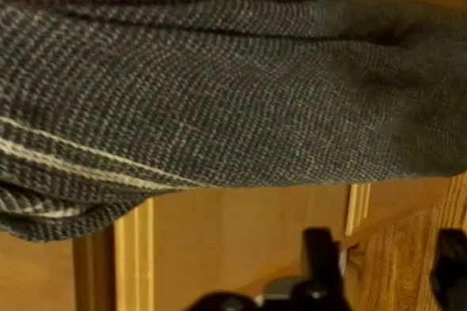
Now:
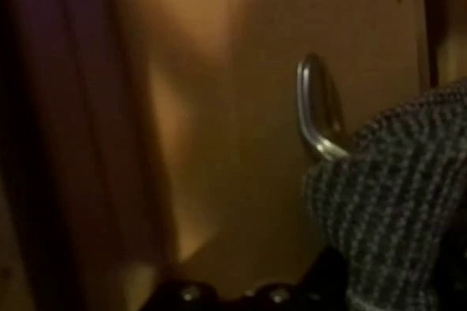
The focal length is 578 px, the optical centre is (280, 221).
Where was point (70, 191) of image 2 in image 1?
out of view
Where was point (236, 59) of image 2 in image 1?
out of view
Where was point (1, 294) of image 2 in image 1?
out of view
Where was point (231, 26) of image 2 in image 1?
out of view
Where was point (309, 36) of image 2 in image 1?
out of view
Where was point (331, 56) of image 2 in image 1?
out of view
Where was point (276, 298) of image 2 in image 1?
on the gripper
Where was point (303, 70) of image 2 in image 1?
out of view
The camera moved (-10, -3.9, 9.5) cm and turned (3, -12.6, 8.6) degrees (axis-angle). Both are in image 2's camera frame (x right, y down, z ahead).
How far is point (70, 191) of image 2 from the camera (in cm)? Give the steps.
Same point in image 1: out of view, so can't triangulate
Estimated depth ≈ 11.6 cm
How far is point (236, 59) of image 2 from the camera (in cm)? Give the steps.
Same point in image 1: out of view, so can't triangulate
Estimated depth ≈ 13.8 cm
